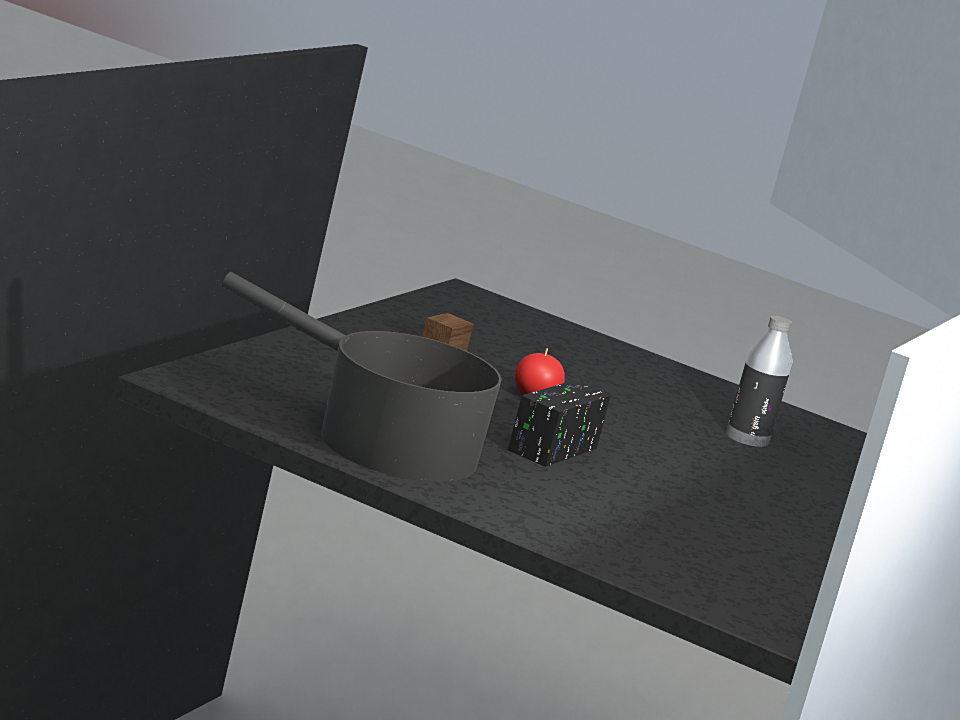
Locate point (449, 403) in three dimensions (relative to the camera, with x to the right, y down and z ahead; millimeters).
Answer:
(-36, 51, 2849)

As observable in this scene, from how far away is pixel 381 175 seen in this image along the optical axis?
7859mm

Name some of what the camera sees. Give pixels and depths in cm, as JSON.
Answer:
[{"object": "box", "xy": [558, 422], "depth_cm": 301.1}, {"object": "block", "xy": [448, 330], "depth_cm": 334.2}]

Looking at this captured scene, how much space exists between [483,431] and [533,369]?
0.336 meters

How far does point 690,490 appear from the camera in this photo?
3.072m

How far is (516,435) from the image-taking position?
3.041m

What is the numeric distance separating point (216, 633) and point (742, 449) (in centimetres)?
111.6

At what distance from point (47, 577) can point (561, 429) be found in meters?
0.870

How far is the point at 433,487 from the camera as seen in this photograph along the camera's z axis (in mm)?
2865

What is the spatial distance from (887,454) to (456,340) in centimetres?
92.8

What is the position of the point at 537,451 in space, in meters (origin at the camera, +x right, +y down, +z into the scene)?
(0.071, 0.114, 3.028)

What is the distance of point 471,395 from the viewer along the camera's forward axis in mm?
2861

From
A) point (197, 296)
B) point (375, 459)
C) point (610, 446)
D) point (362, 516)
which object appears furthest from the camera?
point (362, 516)

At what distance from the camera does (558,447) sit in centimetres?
303.7

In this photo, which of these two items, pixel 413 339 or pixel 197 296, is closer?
pixel 413 339

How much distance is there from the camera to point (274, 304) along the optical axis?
116.70 inches

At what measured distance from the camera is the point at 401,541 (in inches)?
194.41

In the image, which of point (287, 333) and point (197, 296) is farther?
point (197, 296)
